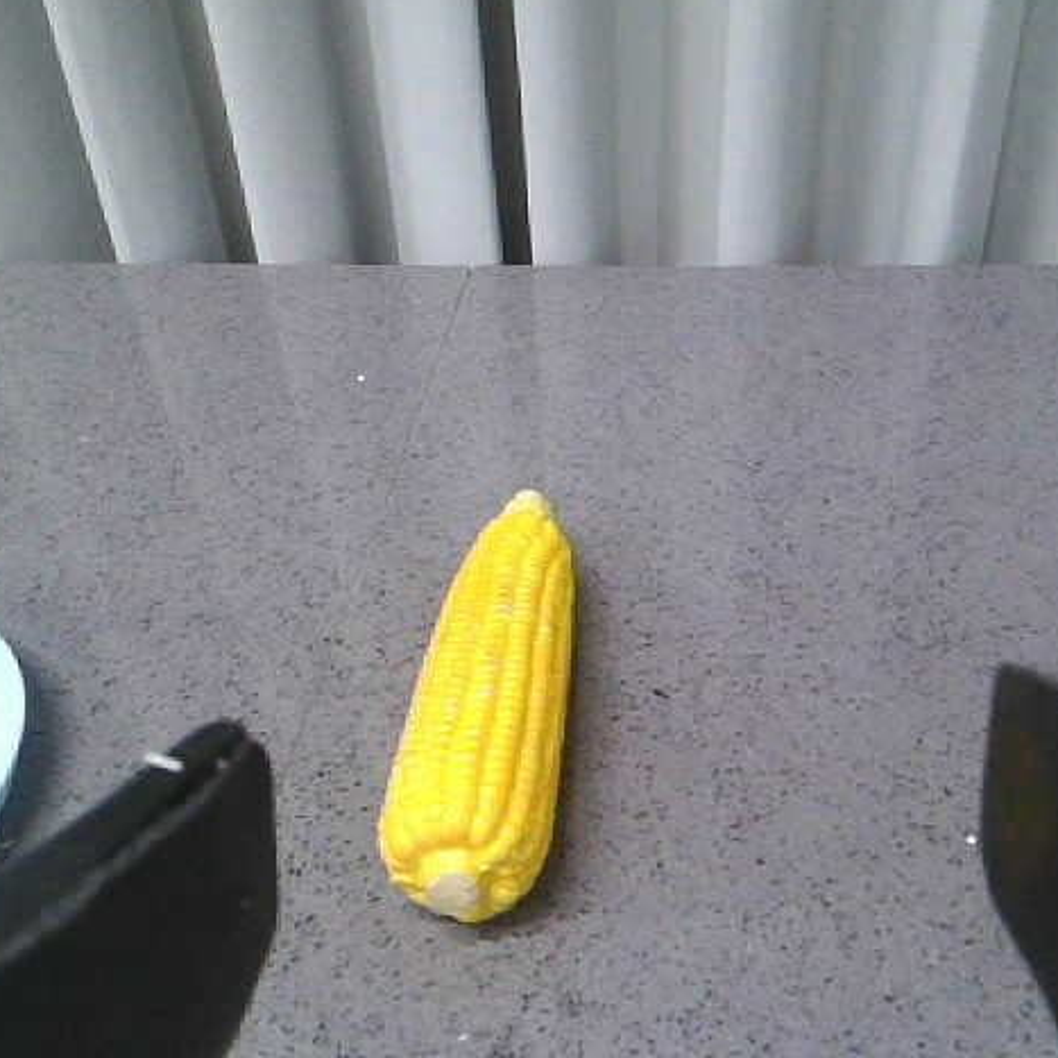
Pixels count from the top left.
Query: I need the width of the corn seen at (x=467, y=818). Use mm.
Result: roughly 46mm
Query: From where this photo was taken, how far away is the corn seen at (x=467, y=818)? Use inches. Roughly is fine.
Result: roughly 12in
